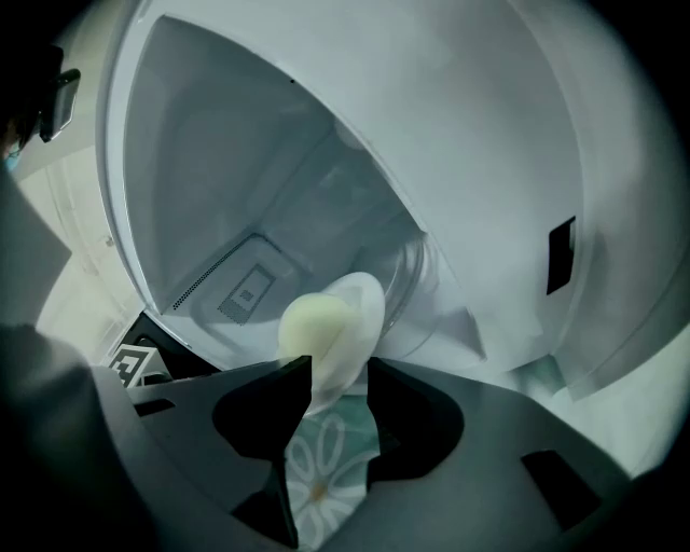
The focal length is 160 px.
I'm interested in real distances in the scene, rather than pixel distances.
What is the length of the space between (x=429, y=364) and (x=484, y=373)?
32 mm

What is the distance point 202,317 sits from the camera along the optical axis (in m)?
0.20

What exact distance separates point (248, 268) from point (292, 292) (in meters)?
0.10

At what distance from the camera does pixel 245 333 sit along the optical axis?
245 mm

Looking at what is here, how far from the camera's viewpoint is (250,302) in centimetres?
28.2

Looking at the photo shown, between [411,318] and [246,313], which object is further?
[246,313]

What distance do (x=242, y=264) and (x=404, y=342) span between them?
32.1cm

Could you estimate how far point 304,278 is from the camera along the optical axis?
363 mm

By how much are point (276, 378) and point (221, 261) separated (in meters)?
0.29

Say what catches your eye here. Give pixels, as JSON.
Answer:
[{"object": "bun", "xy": [315, 330]}, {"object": "plate", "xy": [357, 323]}]

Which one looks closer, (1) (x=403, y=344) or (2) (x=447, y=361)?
(2) (x=447, y=361)

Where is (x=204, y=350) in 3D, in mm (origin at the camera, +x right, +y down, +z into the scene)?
(-199, 105, 177)

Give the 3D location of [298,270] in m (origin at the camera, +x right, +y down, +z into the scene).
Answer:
(-0.108, -0.016, 0.370)

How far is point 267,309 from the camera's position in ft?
0.97

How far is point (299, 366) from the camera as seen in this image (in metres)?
0.08

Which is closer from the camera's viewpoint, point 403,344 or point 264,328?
point 403,344

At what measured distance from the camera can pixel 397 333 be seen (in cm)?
10.7

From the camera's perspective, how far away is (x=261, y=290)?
1.015 feet
